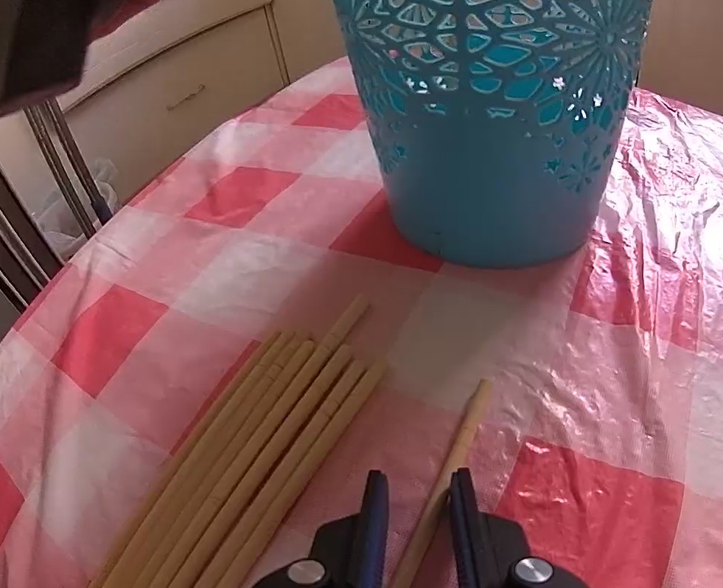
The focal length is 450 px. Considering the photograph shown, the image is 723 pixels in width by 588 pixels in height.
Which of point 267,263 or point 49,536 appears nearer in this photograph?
point 49,536

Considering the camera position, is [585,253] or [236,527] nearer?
[236,527]

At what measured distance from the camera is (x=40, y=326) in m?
0.219

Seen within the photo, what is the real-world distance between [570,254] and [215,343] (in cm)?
15.4

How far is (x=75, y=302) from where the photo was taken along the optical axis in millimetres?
225

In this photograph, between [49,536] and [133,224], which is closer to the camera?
[49,536]

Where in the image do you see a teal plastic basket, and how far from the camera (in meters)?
(488, 102), 0.127 meters

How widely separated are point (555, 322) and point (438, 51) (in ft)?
0.340

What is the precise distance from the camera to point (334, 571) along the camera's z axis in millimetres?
76

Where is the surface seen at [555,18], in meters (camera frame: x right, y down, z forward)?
(0.049, -0.079, 0.101)

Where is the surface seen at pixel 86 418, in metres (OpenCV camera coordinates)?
(-0.121, 0.047, 0.166)

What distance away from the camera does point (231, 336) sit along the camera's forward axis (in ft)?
0.597

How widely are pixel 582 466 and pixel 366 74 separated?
0.489ft

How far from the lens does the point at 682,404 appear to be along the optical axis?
0.397 ft

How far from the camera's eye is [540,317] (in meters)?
0.160

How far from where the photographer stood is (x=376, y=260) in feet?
0.651

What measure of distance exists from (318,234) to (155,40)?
1.153 metres

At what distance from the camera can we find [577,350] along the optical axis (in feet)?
0.481
